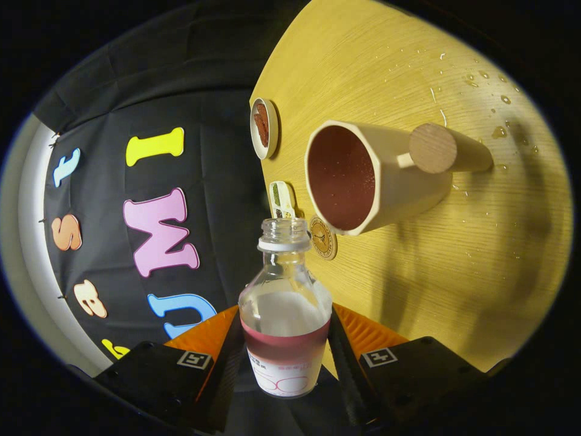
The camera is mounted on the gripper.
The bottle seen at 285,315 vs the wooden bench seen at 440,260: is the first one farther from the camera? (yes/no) No
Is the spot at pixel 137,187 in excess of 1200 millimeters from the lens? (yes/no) No
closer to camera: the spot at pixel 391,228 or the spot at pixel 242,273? The spot at pixel 391,228
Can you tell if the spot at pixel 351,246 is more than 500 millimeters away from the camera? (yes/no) No
